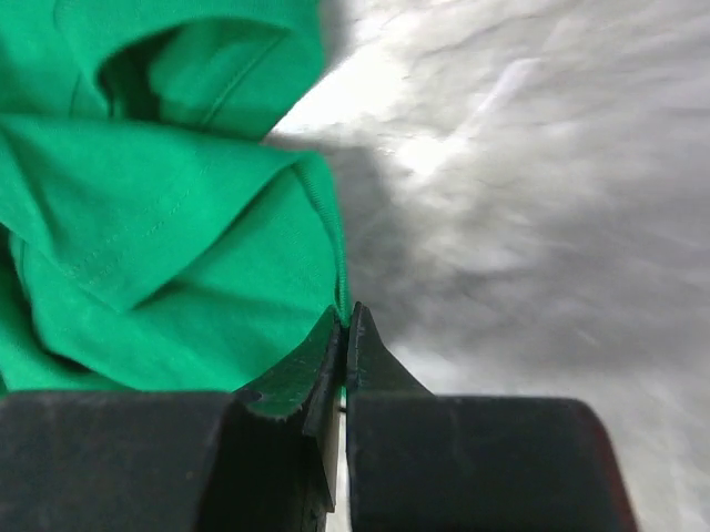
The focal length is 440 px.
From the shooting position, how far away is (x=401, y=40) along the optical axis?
129 mm

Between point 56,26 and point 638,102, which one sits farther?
point 56,26

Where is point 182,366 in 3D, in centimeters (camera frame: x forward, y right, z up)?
(16.2, -6.8, -3.8)

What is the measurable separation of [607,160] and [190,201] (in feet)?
0.43

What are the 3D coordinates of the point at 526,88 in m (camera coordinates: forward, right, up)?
(0.124, 0.046, 0.050)

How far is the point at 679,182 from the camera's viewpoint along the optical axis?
4.75 inches

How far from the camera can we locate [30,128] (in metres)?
0.16

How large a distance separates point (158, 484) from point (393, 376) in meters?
0.06

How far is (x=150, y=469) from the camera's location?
0.099 feet

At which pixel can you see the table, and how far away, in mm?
[534, 166], 130 mm

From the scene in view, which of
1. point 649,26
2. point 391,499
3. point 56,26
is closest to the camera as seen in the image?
point 391,499

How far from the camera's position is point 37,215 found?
0.529 feet

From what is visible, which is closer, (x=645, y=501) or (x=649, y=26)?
(x=649, y=26)

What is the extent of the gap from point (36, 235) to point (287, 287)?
91 millimetres

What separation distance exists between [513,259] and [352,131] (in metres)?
0.07

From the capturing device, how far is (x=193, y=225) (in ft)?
0.49

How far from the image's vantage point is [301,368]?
92mm

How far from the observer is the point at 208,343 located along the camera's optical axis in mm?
161
